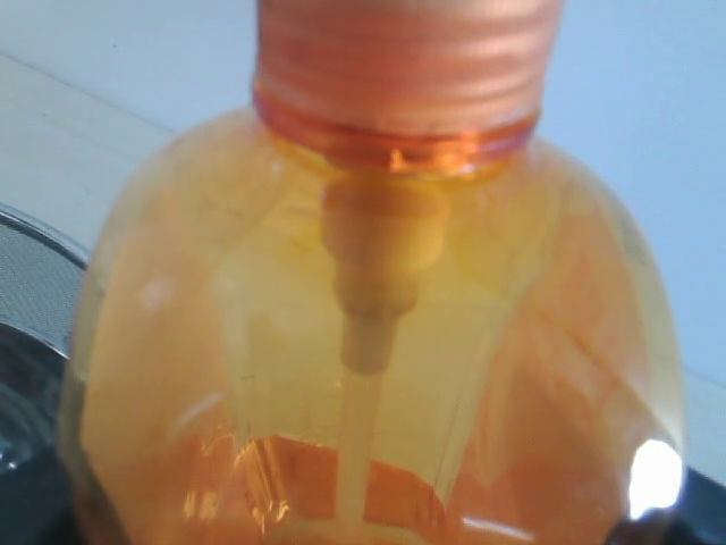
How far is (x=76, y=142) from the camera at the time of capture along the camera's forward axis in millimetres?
386

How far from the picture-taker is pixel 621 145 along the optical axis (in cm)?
37.3

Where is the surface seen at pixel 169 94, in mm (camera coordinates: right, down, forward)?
(-144, -115, 421)

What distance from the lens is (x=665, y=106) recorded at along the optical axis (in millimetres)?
355

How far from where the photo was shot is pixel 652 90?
0.35m

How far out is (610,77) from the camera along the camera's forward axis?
356 millimetres

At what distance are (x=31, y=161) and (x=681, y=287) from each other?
1.430ft

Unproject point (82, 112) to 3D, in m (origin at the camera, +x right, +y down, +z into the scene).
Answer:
(-0.203, -0.099, 0.410)

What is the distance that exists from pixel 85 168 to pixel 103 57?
0.321ft

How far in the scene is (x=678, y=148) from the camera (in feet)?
1.19

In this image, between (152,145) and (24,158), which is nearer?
(24,158)

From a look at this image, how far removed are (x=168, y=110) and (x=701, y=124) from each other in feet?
1.21

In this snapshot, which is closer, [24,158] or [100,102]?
[24,158]

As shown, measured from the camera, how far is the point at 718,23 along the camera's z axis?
32.7 centimetres

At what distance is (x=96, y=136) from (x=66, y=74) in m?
0.07

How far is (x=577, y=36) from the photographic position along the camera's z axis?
348 mm

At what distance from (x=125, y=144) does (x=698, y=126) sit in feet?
1.26

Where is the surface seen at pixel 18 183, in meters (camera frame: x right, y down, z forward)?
(-0.204, -0.039, 0.335)

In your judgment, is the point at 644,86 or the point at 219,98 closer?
the point at 644,86

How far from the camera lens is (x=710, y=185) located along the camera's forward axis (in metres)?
0.36

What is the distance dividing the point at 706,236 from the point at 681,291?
4.1 cm
